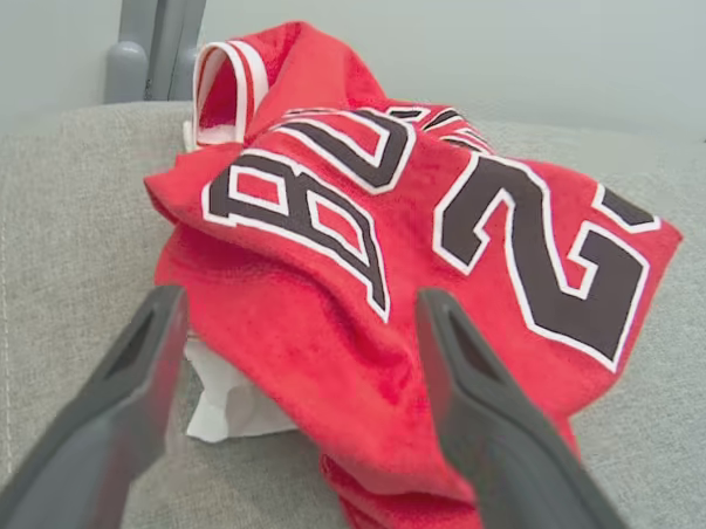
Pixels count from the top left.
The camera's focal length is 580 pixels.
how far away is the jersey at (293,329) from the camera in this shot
12.9 cm.
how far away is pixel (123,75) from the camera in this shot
51.8 cm.
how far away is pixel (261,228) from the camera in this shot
12.8 cm.
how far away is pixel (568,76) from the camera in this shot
75.3 cm.
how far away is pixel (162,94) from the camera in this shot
55.3 cm.
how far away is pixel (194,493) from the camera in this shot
16.3 cm.
